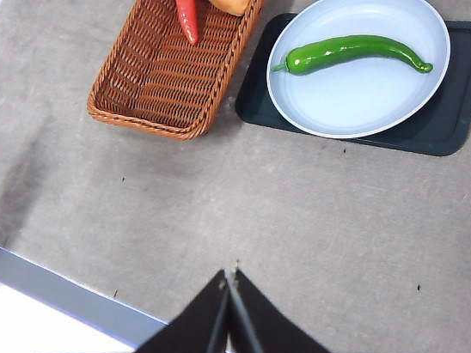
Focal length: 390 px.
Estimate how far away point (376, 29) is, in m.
0.47
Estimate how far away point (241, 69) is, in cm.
53.1
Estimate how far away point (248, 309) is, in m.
0.10
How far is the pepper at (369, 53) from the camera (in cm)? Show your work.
Physical size ~ 14.1 cm
Endpoints: (287, 55), (415, 53)
Size in pixels = sqrt((415 - 287)**2 + (55 - 53)**2) = 128 px
Distance from the camera = focal length * physical size / size in pixels = 390 * 14.1 / 128 = 43.0 cm
